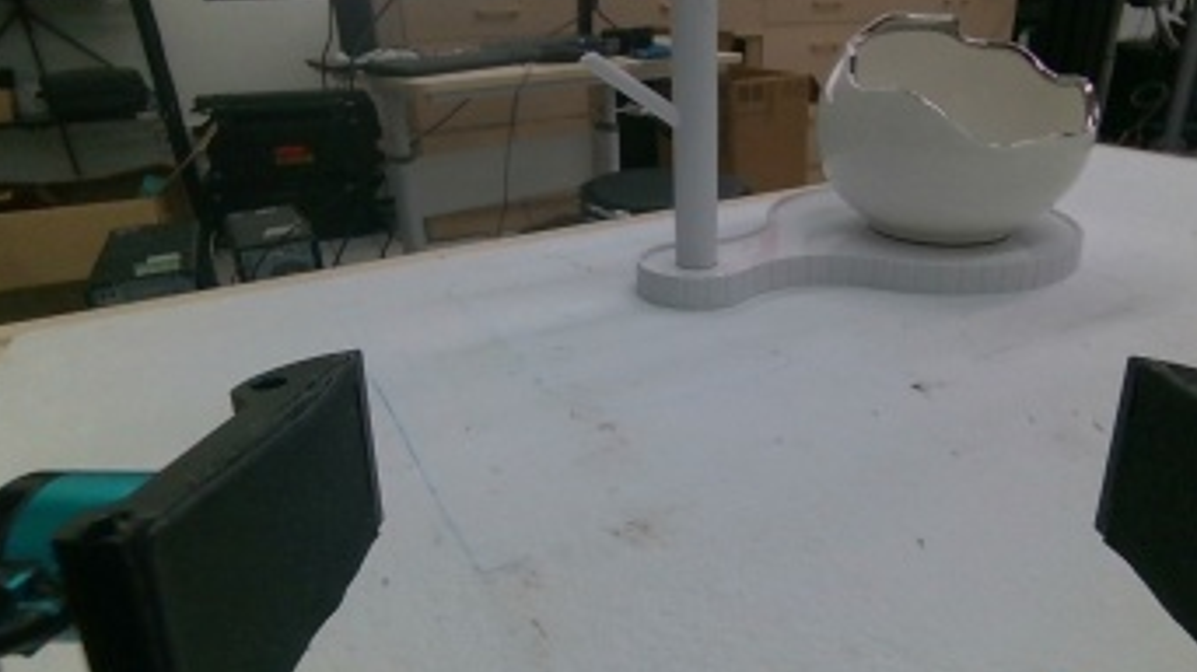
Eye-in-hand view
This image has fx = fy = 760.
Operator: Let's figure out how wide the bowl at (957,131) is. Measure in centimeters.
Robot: approx. 12.1 cm
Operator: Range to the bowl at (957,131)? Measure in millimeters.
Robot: approx. 336 mm
